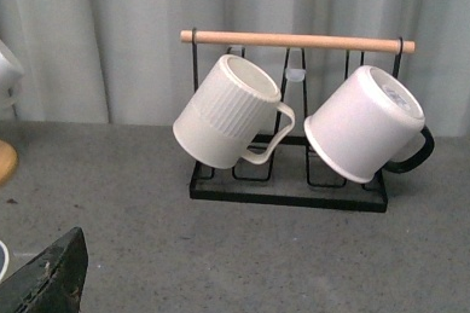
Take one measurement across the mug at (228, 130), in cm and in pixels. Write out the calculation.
Physical size ≈ 11.4 cm
Endpoints: (206, 163), (268, 75)
Size in pixels = √((268 - 206)² + (163 - 75)²) = 108 px
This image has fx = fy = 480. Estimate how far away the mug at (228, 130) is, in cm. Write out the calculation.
Depth = focal length × physical size / size in pixels = 480 × 11.4 / 108 = 50.7 cm
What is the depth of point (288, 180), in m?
0.578
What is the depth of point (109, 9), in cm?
63.6
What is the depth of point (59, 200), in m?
0.554
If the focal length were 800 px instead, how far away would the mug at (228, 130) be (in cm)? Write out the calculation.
Depth = focal length × physical size / size in pixels = 800 × 11.4 / 108 = 84.4 cm
